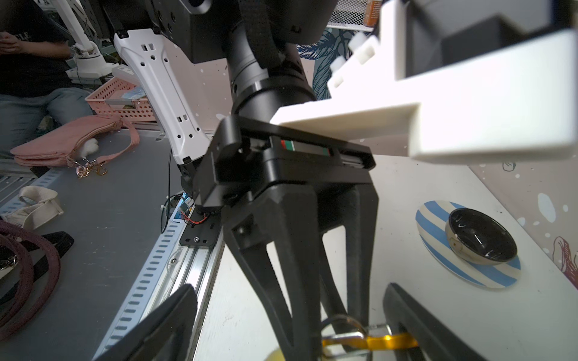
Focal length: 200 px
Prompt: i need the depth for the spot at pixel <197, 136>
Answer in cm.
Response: 35.5 cm.

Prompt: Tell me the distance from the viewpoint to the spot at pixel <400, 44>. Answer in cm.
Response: 6.3 cm.

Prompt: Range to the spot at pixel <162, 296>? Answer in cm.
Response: 34.8 cm.

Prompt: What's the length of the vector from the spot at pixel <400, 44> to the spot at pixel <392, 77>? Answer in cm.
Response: 1.0 cm.

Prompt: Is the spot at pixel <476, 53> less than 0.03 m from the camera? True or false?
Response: False.

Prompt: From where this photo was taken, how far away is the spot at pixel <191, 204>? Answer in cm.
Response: 46.3 cm.

